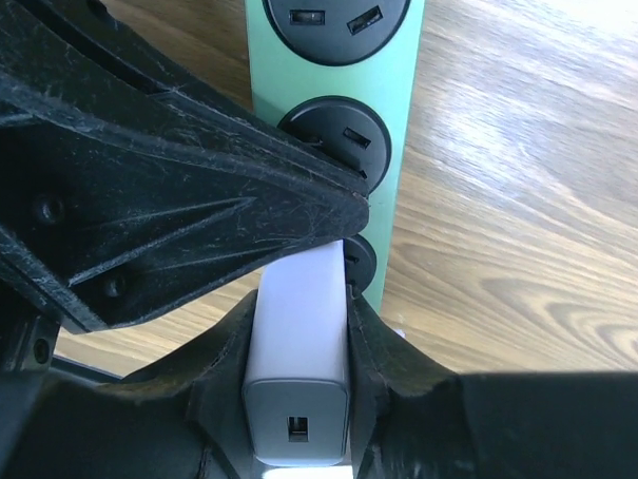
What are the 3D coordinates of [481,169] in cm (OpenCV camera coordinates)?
(6.3, -2.7, 16.1)

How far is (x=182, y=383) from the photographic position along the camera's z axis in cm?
6.8

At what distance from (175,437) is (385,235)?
0.109 meters

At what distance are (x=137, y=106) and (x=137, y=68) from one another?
0.47 inches

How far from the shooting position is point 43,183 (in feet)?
0.281

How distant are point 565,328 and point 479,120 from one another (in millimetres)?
125

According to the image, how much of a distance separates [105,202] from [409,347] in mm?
76

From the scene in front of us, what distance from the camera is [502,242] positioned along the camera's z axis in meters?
0.181

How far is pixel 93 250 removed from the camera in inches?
3.85

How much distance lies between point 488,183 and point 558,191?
28mm

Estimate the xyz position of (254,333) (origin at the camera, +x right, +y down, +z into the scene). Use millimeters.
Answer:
(-16, 24, 105)

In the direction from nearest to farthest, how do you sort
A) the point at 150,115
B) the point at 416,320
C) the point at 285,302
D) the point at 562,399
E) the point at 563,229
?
the point at 562,399, the point at 150,115, the point at 285,302, the point at 563,229, the point at 416,320

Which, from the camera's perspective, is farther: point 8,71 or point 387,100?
point 387,100

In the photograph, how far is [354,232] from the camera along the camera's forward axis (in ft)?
0.429

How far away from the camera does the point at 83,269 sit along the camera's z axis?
96mm

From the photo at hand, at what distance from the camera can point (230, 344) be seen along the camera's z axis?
0.306ft

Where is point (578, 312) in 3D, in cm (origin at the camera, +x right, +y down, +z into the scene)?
(12.7, 3.6, 20.1)

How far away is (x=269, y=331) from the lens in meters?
0.106

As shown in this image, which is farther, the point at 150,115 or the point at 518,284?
the point at 518,284

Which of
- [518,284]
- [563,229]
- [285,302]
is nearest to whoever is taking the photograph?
[285,302]

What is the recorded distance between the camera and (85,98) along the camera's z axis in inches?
2.91

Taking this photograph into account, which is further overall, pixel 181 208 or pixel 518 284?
pixel 518 284
